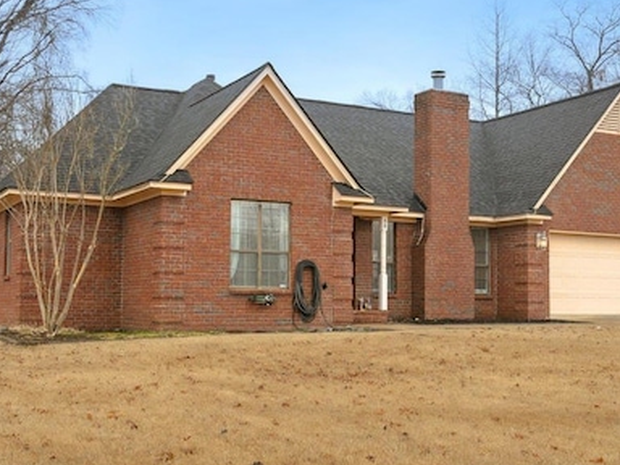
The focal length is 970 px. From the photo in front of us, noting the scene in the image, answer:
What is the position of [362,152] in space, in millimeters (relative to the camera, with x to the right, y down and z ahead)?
(1393, -2119, 25620)

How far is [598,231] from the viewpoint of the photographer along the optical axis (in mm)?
25519

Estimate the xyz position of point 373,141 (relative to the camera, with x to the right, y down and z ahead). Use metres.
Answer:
(1.76, -2.51, 26.57)

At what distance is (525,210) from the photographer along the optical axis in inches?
951

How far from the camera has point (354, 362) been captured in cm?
1446

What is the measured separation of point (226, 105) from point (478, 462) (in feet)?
39.8

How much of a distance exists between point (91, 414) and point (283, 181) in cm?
969

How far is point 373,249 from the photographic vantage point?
76.8ft

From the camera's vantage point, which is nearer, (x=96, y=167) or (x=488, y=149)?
(x=96, y=167)

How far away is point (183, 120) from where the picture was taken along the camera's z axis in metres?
22.1

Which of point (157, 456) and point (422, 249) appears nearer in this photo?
point (157, 456)

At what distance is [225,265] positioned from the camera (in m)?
19.4

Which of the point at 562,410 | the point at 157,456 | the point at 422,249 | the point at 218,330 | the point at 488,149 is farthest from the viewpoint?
the point at 488,149

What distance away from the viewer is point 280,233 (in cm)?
1999

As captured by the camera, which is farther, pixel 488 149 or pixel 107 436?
pixel 488 149

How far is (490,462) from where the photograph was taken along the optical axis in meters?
8.69

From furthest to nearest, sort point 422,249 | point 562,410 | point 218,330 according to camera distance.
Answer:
1. point 422,249
2. point 218,330
3. point 562,410

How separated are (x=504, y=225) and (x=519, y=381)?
40.8 feet

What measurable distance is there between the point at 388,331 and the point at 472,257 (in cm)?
645

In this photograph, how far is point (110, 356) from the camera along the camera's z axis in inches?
584

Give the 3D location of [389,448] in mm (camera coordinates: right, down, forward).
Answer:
(760, 2044, 9239)

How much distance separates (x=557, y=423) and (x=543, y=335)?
303 inches

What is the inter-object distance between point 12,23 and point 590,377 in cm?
3714
